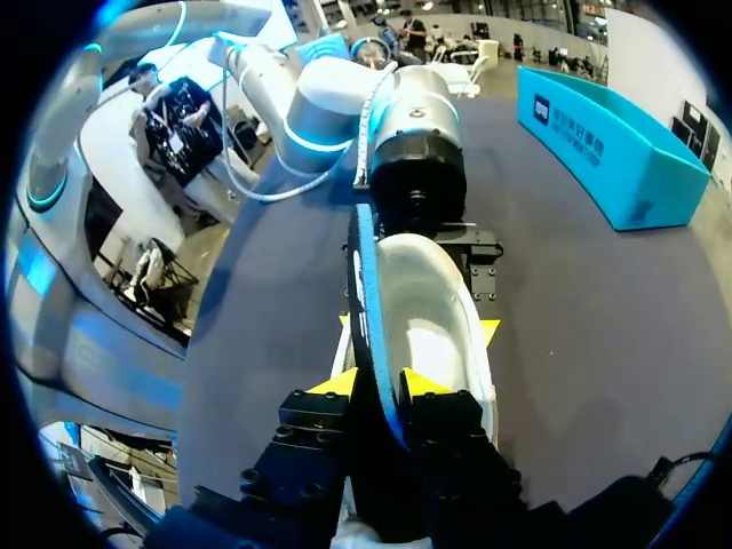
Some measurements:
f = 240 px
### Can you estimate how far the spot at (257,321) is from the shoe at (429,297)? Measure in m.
0.225

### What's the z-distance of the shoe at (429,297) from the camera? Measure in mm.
140

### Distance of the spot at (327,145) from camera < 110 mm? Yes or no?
no

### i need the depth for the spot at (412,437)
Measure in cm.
6.7

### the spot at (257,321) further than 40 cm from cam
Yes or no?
no

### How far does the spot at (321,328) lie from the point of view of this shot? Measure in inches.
9.5

